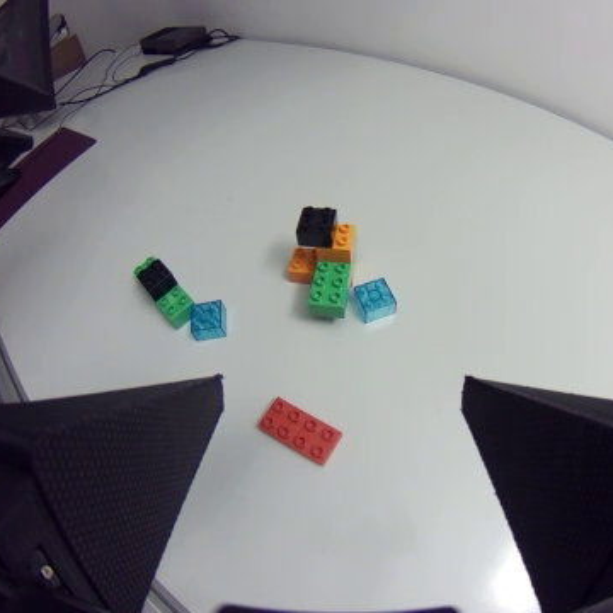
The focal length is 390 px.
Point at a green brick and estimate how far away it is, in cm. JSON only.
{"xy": [331, 288], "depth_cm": 33.9}
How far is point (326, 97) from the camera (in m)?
0.633
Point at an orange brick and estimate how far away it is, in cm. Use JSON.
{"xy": [331, 254], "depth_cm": 34.8}
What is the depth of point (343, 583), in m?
0.227
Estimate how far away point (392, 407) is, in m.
0.312
